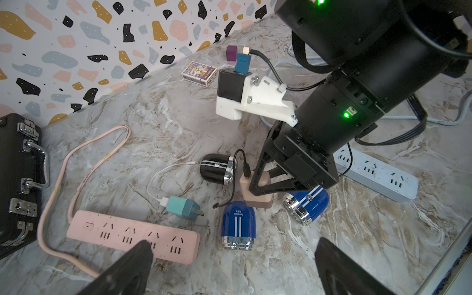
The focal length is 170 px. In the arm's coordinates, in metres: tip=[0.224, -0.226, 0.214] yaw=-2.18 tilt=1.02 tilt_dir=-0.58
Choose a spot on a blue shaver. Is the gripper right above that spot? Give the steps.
Blue shaver: pixel (238, 224)
Spot straight below the gripper: (238, 256)
Gap right in the image ≈ 0.001 m
Gap up in the image ≈ 0.040 m
Image right, in the arm's axes = (cos(yaw), sin(yaw)) = (cos(-2.18), sin(-2.18)) = (-0.572, -0.820)
Image up, in the arm's axes = (-sin(yaw), cos(yaw)) = (0.820, -0.572)
Move = gap right · image right + gap up · image up = 0.001 · (-0.572, -0.820) + 0.040 · (0.820, -0.572) = (0.032, -0.024) m
New position = tip + move = (0.224, -0.226) + (0.032, -0.024) = (0.256, -0.250) m
Distance to move = √(0.032² + (-0.024)²) = 0.040 m
Lined up (within 0.02 m)? 0.040 ≥ 0.02, so no
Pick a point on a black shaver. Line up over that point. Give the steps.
Black shaver: pixel (216, 168)
Spot straight below the gripper: (238, 256)
Gap right in the image ≈ -0.037 m
Gap up in the image ≈ 0.132 m
Image right, in the arm's axes = (cos(yaw), sin(yaw)) = (cos(-2.18), sin(-2.18)) = (-0.572, -0.820)
Image up, in the arm's axes = (-sin(yaw), cos(yaw)) = (0.820, -0.572)
Move = gap right · image right + gap up · image up = -0.037 · (-0.572, -0.820) + 0.132 · (0.820, -0.572) = (0.129, -0.045) m
New position = tip + move = (0.224, -0.226) + (0.129, -0.045) = (0.353, -0.271) m
Distance to move = √(0.129² + (-0.045)²) = 0.137 m
Lined up before moving (within 0.02 m)? 0.137 ≥ 0.02, so no
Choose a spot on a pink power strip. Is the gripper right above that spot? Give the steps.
Pink power strip: pixel (133, 236)
Spot straight below the gripper: (238, 256)
Gap right in the image ≈ -0.170 m
Gap up in the image ≈ 0.025 m
Image right, in the arm's axes = (cos(yaw), sin(yaw)) = (cos(-2.18), sin(-2.18)) = (-0.572, -0.820)
Image up, in the arm's axes = (-sin(yaw), cos(yaw)) = (0.820, -0.572)
Move = gap right · image right + gap up · image up = -0.170 · (-0.572, -0.820) + 0.025 · (0.820, -0.572) = (0.118, 0.125) m
New position = tip + move = (0.224, -0.226) + (0.118, 0.125) = (0.342, -0.101) m
Distance to move = √(0.118² + 0.125²) = 0.172 m
Lined up (within 0.02 m)? 0.172 ≥ 0.02, so no
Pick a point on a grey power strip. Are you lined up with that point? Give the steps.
Grey power strip: pixel (378, 176)
Spot straight below the gripper: (238, 256)
Gap right in the image ≈ 0.246 m
Gap up in the image ≈ 0.112 m
Image right, in the arm's axes = (cos(yaw), sin(yaw)) = (cos(-2.18), sin(-2.18)) = (-0.572, -0.820)
Image up, in the arm's axes = (-sin(yaw), cos(yaw)) = (0.820, -0.572)
Move = gap right · image right + gap up · image up = 0.246 · (-0.572, -0.820) + 0.112 · (0.820, -0.572) = (-0.049, -0.266) m
New position = tip + move = (0.224, -0.226) + (-0.049, -0.266) = (0.175, -0.492) m
Distance to move = √((-0.049)² + (-0.266)²) = 0.270 m
Lined up (within 0.02 m)? 0.270 ≥ 0.02, so no
